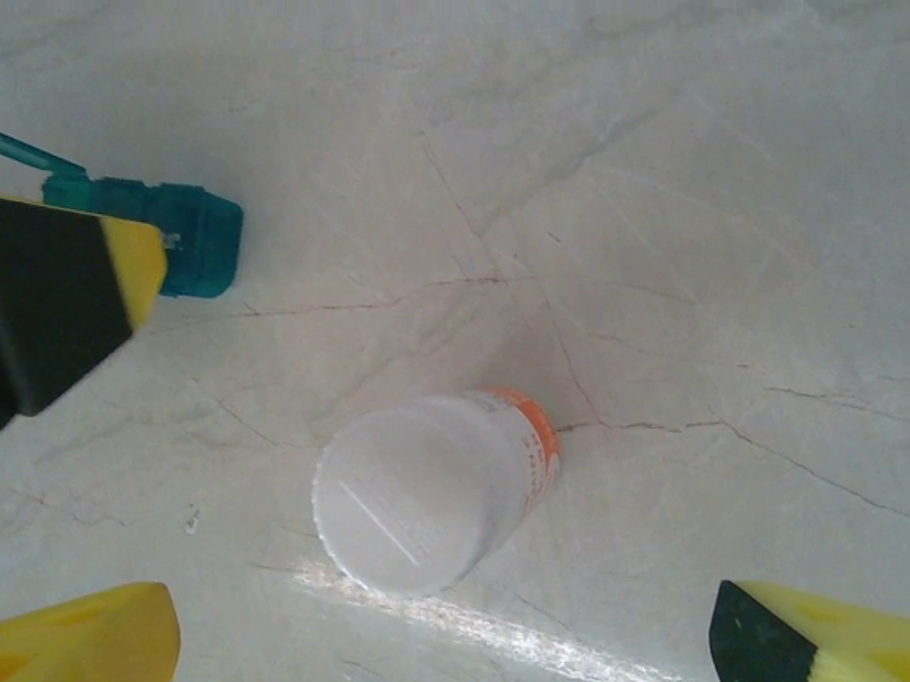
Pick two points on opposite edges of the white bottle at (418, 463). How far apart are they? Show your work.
Real span ≈ 3.9 cm
Edges: (374, 412), (494, 550)
Span in the image = √((494 − 374)² + (550 − 412)²) = 183 px
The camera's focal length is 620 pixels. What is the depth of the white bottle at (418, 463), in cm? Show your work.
Depth = focal length × real span ÷ span in the image = 620 × 3.9 ÷ 183 = 13.2 cm
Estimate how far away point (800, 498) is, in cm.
17.5
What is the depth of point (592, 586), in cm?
19.7
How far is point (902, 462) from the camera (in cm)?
16.6
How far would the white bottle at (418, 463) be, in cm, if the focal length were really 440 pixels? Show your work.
Depth = focal length × real span ÷ span in the image = 440 × 3.9 ÷ 183 = 9.4 cm
